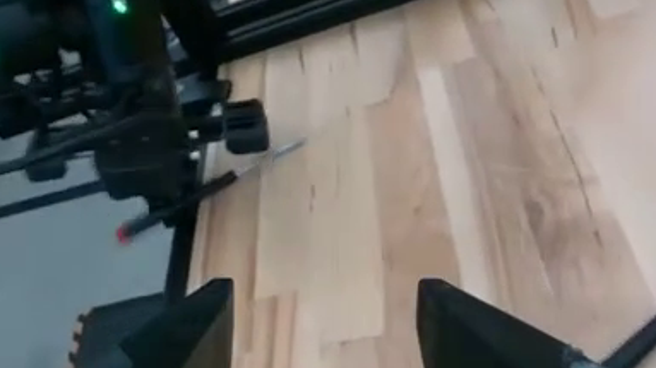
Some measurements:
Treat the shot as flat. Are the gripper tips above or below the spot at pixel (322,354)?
above
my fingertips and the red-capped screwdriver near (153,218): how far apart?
13.5 inches
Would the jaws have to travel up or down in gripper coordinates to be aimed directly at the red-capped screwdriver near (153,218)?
down
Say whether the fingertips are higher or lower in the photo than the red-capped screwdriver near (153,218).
lower
